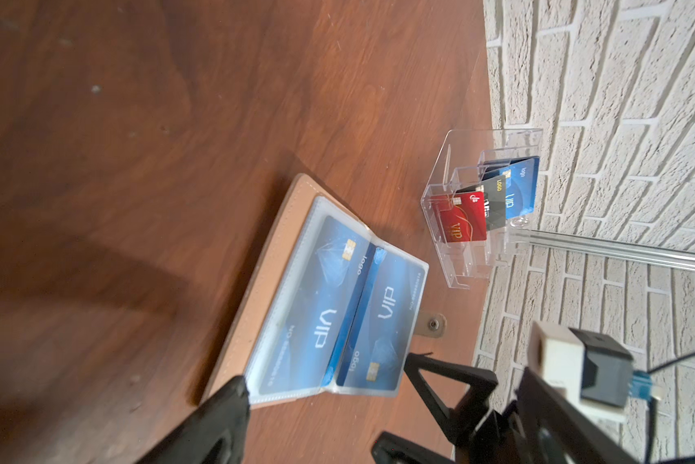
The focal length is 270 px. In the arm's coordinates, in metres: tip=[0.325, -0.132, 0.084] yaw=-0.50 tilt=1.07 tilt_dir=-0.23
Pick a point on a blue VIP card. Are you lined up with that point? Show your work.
Blue VIP card: pixel (327, 293)
Spot straight below the gripper: (264, 328)
Gap right in the picture ≈ 0.038 m
Gap up in the picture ≈ 0.001 m
Picture right, in the arm's axes = (cos(yaw), sin(yaw)) = (cos(-0.50), sin(-0.50)) = (0.878, -0.479)
Picture up, in the arm's axes = (-sin(yaw), cos(yaw)) = (0.479, 0.878)
Move = gap right × picture right + gap up × picture up = 0.038 × (0.878, -0.479) + 0.001 × (0.479, 0.878) = (0.034, -0.017) m
Goal = tip + move = (0.325, -0.132) + (0.034, -0.017) = (0.359, -0.149) m
Distance to move = √(0.034² + (-0.017)²) = 0.038 m
Lined up (within 0.02 m)? 0.038 ≥ 0.02, so no
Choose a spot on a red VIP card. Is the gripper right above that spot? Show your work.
Red VIP card: pixel (463, 221)
Spot straight below the gripper: (264, 328)
Gap right in the picture ≈ 0.245 m
Gap up in the picture ≈ 0.002 m
Picture right, in the arm's axes = (cos(yaw), sin(yaw)) = (cos(-0.50), sin(-0.50)) = (0.878, -0.479)
Picture up, in the arm's axes = (-sin(yaw), cos(yaw)) = (0.479, 0.878)
Move = gap right × picture right + gap up × picture up = 0.245 × (0.878, -0.479) + 0.002 × (0.479, 0.878) = (0.216, -0.116) m
Goal = tip + move = (0.325, -0.132) + (0.216, -0.116) = (0.541, -0.248) m
Distance to move = √(0.216² + (-0.116)²) = 0.245 m
Lined up (within 0.02 m)? 0.245 ≥ 0.02, so no
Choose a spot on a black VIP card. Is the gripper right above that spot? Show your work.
Black VIP card: pixel (493, 187)
Spot straight below the gripper: (264, 328)
Gap right in the picture ≈ 0.246 m
Gap up in the picture ≈ 0.040 m
Picture right, in the arm's axes = (cos(yaw), sin(yaw)) = (cos(-0.50), sin(-0.50)) = (0.878, -0.479)
Picture up, in the arm's axes = (-sin(yaw), cos(yaw)) = (0.479, 0.878)
Move = gap right × picture right + gap up × picture up = 0.246 × (0.878, -0.479) + 0.040 × (0.479, 0.878) = (0.235, -0.083) m
Goal = tip + move = (0.325, -0.132) + (0.235, -0.083) = (0.560, -0.215) m
Distance to move = √(0.235² + (-0.083)²) = 0.249 m
Lined up (within 0.02 m)? 0.249 ≥ 0.02, so no
